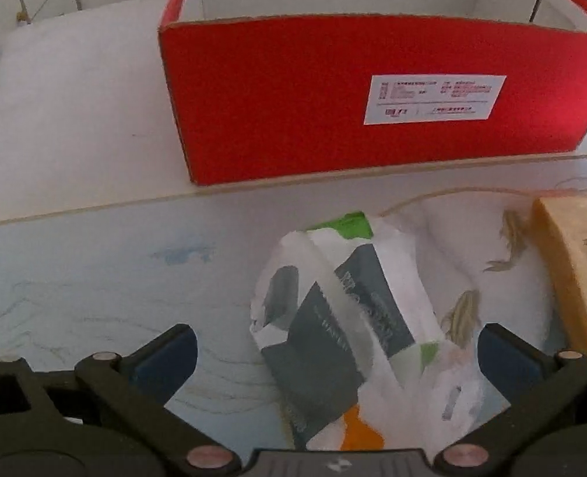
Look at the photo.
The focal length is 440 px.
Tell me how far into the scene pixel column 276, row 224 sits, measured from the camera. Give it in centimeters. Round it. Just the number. 24
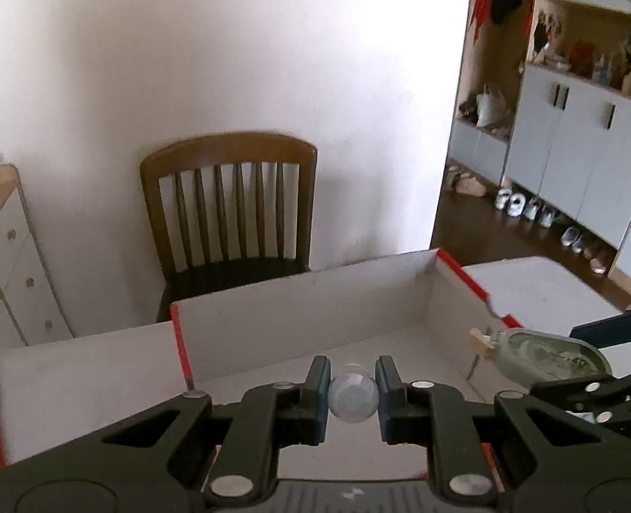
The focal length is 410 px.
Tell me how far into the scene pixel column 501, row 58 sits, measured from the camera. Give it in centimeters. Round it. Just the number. 244
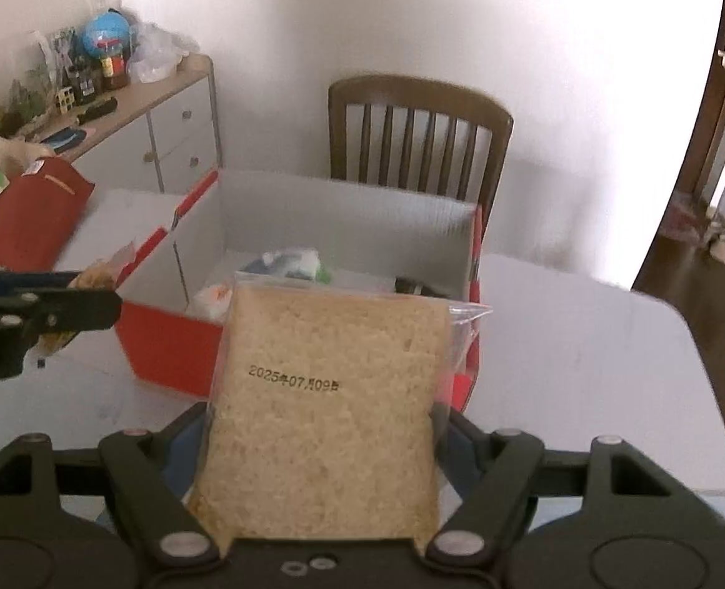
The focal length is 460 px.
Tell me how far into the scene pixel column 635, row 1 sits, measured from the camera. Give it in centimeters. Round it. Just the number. 77
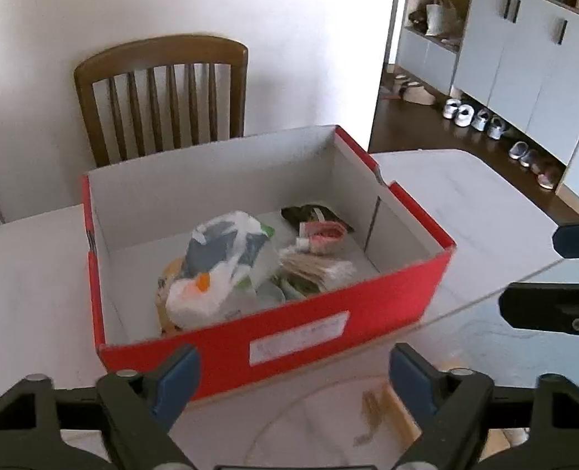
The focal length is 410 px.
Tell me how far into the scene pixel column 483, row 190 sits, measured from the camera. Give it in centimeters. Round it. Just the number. 57
